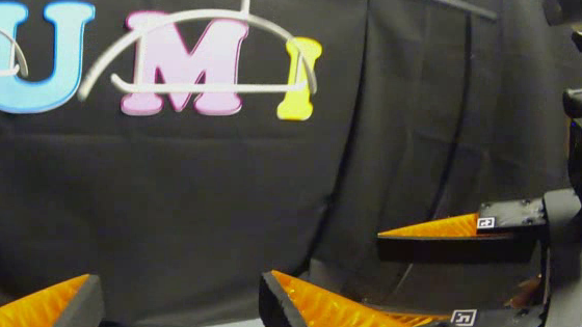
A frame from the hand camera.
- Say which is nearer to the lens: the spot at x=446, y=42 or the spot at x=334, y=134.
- the spot at x=446, y=42
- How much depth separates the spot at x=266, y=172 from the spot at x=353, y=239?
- ~26.6 cm
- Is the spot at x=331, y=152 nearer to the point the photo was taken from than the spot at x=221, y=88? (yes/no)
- no
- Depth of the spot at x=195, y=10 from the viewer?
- ~77.3 cm
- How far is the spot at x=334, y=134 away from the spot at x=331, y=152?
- ~7.3 cm
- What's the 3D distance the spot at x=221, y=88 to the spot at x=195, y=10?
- ~25.5 cm
